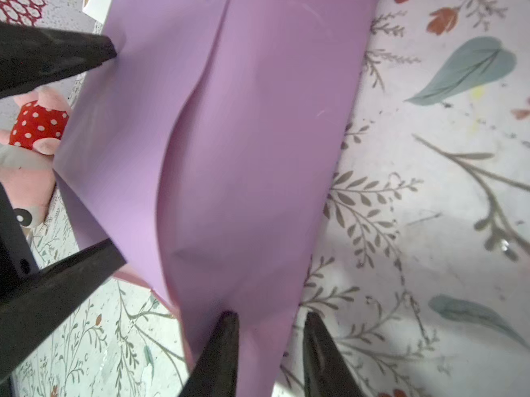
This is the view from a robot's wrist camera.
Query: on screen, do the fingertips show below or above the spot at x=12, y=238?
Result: below
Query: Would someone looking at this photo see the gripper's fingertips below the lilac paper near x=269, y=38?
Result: yes
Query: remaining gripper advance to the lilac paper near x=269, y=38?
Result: 2.5 cm
